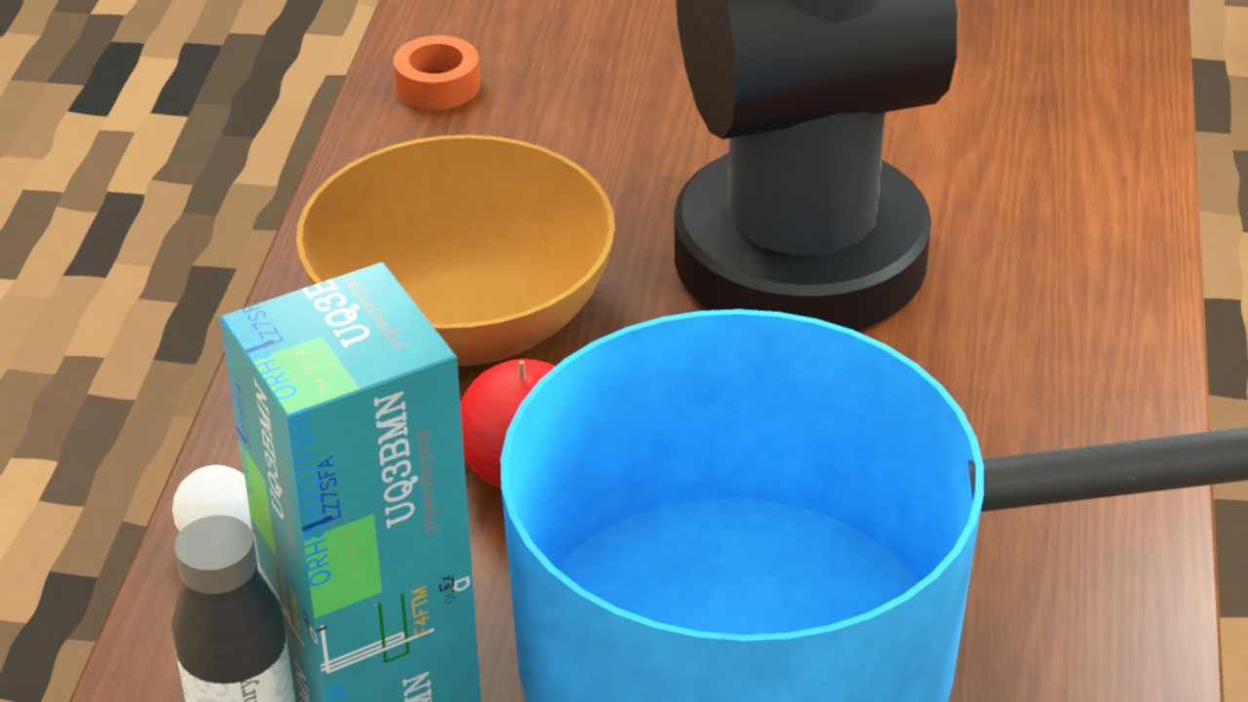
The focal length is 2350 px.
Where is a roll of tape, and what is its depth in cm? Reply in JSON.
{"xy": [440, 84], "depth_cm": 136.3}
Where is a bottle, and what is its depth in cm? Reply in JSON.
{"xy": [227, 618], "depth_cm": 90.9}
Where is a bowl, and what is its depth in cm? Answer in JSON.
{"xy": [467, 236], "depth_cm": 126.1}
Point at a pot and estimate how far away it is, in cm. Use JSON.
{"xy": [768, 514], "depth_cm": 110.8}
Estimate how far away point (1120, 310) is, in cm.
122.8
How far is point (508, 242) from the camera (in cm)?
125.7
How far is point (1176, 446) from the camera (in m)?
0.96
